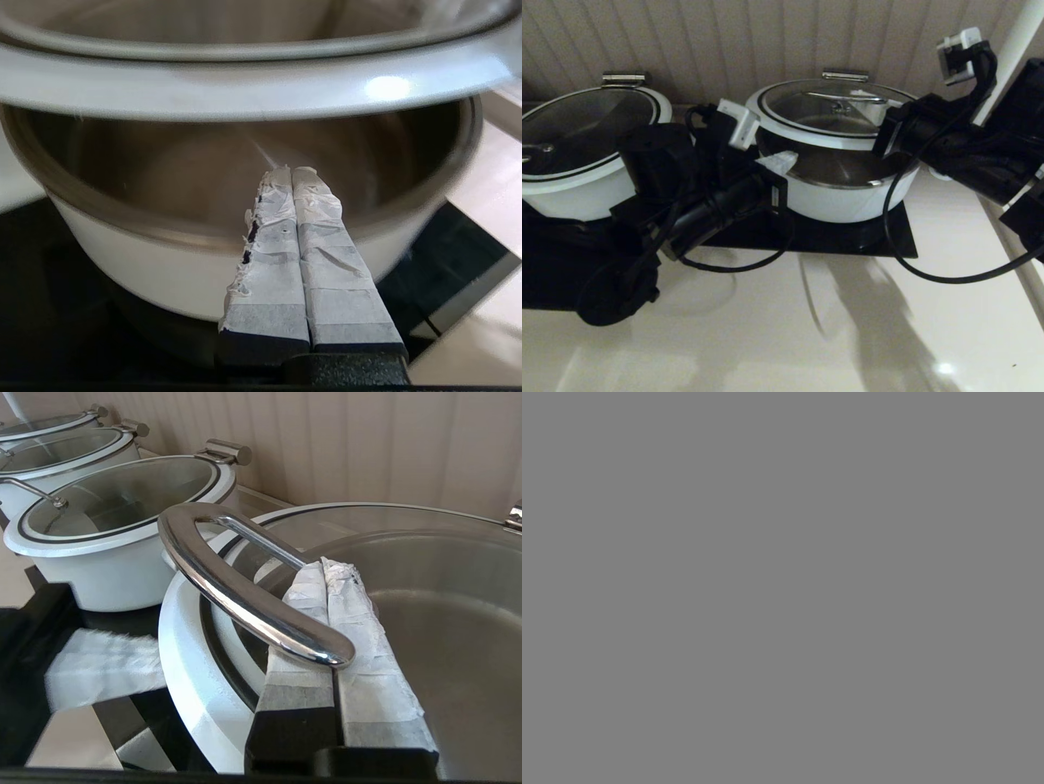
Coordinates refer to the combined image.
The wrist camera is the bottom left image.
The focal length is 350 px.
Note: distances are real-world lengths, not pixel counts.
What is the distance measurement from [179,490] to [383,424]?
354 mm

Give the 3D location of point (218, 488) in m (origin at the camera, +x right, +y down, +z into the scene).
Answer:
(-0.058, -0.140, 0.503)

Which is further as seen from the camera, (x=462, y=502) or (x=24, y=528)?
(x=24, y=528)

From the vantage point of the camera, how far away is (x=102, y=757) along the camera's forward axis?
341 mm

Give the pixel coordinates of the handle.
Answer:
(240, 594)

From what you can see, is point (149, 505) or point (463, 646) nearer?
point (463, 646)

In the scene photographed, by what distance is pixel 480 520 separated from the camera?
34.2 centimetres

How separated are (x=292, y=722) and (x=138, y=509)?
2.065 feet

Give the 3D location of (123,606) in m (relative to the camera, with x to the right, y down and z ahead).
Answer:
(-0.185, 0.026, 0.497)

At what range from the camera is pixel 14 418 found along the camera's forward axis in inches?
46.87

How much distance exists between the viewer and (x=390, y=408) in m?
0.40

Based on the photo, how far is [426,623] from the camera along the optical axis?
1.088 feet

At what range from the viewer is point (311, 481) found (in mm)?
569

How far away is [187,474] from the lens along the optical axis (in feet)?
2.04

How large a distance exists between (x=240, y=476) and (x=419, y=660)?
0.55 meters

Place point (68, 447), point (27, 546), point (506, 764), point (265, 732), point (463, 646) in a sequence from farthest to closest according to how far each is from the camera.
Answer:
point (68, 447) → point (27, 546) → point (463, 646) → point (506, 764) → point (265, 732)

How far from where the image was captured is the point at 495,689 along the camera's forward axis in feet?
0.87

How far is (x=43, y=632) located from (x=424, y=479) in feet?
1.33
